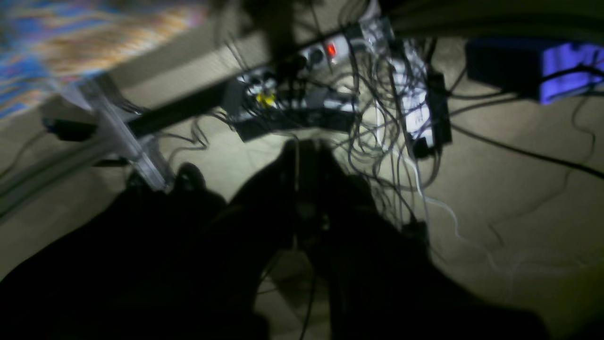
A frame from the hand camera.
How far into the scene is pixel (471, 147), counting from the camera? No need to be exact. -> 55 centimeters.
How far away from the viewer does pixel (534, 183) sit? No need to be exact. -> 58 centimeters.
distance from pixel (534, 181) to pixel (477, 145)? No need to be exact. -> 17 centimeters.
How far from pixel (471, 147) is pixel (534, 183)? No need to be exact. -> 18 centimeters.
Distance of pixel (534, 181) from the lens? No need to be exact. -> 58 centimeters.
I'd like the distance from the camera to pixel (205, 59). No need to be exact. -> 51 centimeters.
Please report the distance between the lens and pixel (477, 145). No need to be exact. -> 55 centimeters.
